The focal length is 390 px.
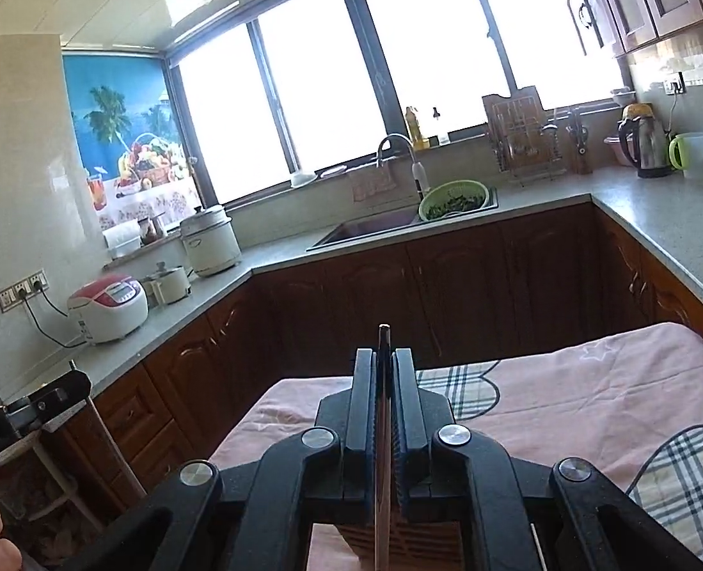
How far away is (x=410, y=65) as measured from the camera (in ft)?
5.501

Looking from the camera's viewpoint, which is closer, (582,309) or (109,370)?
(109,370)

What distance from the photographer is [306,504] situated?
2.71 inches

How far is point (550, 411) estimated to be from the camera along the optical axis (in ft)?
1.410

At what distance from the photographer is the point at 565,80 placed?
1.454 metres

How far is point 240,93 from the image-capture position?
78.36 inches

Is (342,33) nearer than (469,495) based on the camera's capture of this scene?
No

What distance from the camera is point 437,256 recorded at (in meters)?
1.324

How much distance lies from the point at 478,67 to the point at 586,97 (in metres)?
0.543

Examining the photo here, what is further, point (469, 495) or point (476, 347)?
point (476, 347)

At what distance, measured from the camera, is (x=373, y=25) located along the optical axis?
1.642 metres

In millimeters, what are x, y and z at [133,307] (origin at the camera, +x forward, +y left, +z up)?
(1206, 751, -86)

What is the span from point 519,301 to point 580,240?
0.992 feet

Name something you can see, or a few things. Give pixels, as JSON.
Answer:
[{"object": "thin dark chopstick", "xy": [382, 555]}]

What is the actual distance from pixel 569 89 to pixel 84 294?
2.184m

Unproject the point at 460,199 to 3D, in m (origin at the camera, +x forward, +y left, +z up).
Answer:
(1.501, -0.432, 0.342)

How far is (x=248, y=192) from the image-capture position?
85.65 inches

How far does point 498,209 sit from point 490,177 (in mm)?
466
